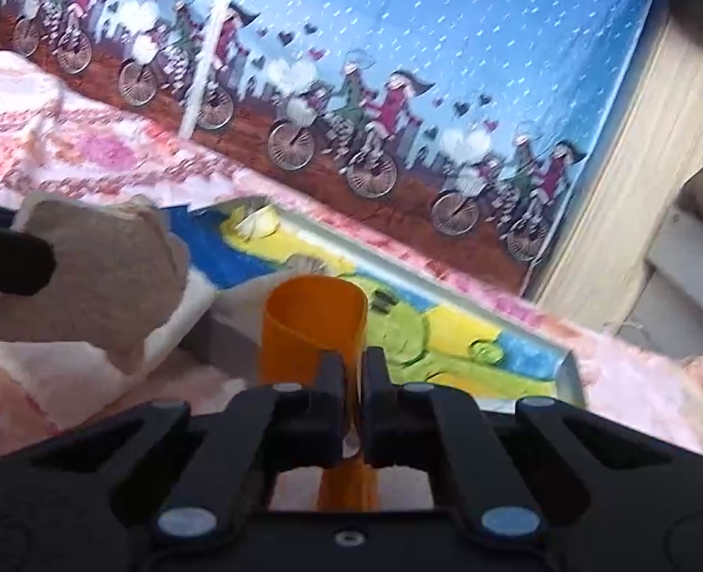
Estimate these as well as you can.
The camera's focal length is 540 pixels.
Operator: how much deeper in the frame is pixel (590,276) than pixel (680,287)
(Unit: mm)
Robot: by 235 millimeters
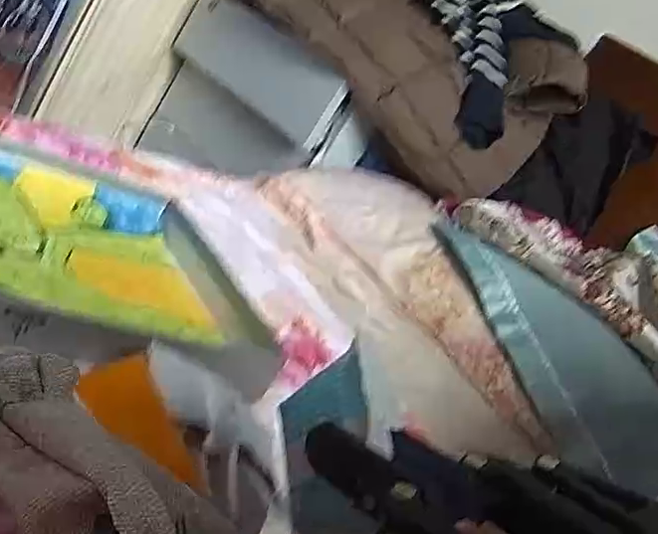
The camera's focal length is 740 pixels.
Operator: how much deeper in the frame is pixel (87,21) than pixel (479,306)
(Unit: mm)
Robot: by 277 millimeters
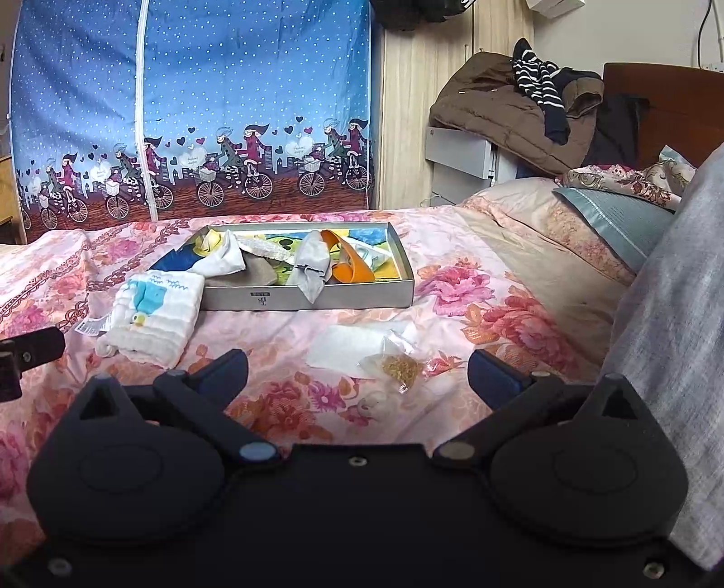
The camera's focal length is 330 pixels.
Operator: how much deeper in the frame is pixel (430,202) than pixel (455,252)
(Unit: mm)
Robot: by 749 millimeters
